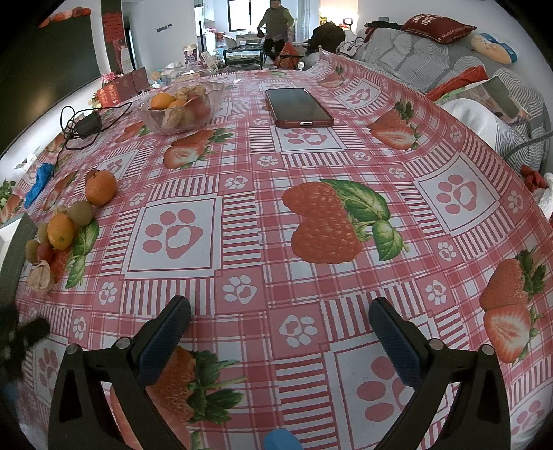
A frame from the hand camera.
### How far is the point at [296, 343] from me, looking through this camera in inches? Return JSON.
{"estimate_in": 4}

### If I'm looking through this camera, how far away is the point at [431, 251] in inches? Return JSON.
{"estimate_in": 5}

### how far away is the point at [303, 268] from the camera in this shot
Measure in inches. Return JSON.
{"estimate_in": 5}

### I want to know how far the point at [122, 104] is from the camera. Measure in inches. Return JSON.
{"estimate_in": 16}

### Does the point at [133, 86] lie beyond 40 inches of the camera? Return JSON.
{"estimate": true}

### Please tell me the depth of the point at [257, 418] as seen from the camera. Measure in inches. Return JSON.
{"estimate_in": 3}

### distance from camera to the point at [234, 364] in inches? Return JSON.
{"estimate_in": 4}

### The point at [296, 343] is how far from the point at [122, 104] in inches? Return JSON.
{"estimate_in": 28}

